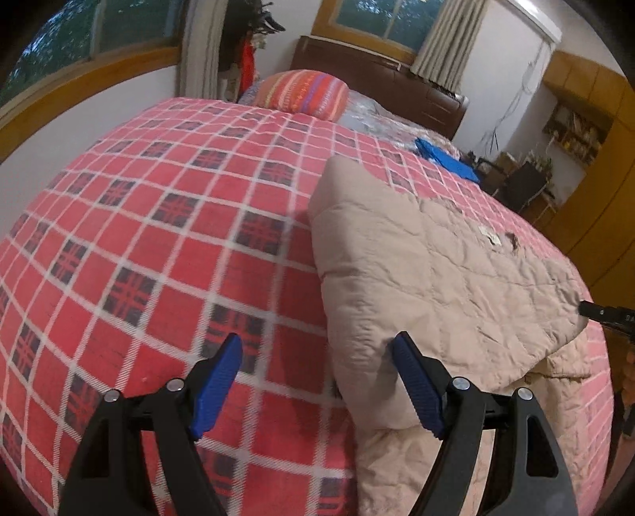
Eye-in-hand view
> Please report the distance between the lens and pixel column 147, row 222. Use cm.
~18.7 centimeters
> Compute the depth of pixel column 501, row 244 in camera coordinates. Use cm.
~31.9 centimeters
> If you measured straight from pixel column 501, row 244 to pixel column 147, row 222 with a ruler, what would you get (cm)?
~48.5 centimeters
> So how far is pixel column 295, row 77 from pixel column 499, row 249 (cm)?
~124.0 centimeters
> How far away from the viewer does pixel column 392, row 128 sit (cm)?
~157.3 centimeters
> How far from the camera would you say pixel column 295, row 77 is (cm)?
~96.9 centimeters
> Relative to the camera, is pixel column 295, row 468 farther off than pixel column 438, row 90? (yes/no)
No
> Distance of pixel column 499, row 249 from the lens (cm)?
~30.7 centimeters
